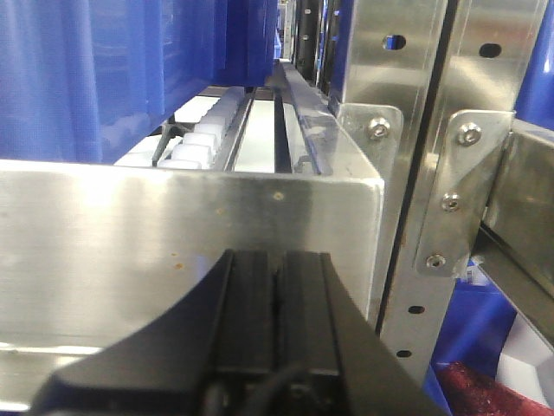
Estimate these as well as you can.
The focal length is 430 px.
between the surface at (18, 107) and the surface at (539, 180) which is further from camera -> surface at (539, 180)
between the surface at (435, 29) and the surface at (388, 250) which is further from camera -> surface at (388, 250)
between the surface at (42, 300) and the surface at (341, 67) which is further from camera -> surface at (341, 67)
